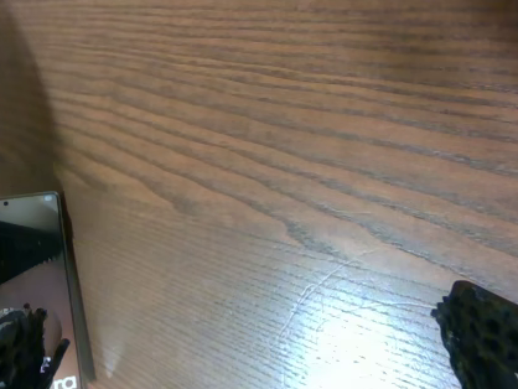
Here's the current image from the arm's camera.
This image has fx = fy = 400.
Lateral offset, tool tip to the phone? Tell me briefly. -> Best guess: 0.146m left.
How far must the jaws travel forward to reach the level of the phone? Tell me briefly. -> About 0.179m.
